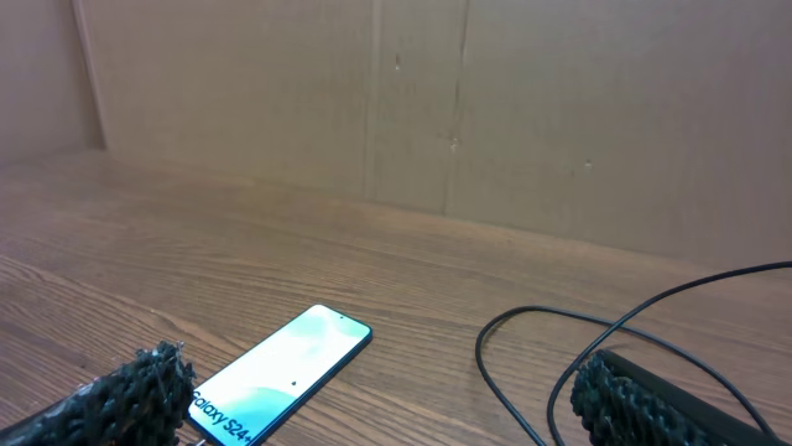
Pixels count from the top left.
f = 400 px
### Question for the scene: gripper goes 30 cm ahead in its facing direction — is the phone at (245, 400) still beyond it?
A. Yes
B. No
B

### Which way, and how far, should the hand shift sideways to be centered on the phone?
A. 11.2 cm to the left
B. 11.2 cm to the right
A

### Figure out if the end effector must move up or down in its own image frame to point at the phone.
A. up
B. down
B

